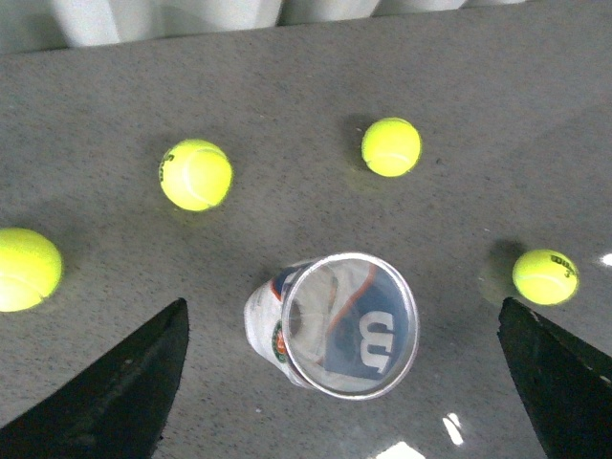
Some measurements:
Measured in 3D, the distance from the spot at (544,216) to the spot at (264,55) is 17.4 inches.
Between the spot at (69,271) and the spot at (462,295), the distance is 16.8 inches.
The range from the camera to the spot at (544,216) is 21.2 inches.
